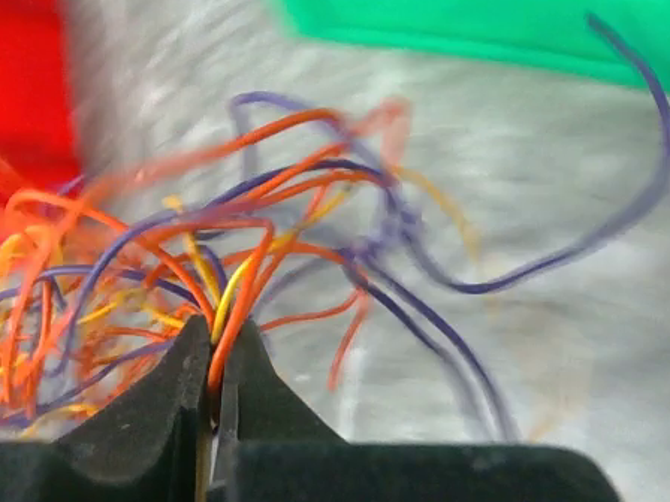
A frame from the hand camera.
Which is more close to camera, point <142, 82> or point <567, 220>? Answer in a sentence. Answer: Point <567, 220> is closer.
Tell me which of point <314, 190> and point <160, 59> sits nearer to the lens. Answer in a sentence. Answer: Point <314, 190> is in front.
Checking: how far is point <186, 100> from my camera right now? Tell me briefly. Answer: 289 mm from the camera.
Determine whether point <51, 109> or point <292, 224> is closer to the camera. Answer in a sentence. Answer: The nearer one is point <292, 224>.
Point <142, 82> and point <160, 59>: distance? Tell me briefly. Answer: Best guess: 18 mm.
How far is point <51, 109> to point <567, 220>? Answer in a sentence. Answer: That's roughly 287 mm.
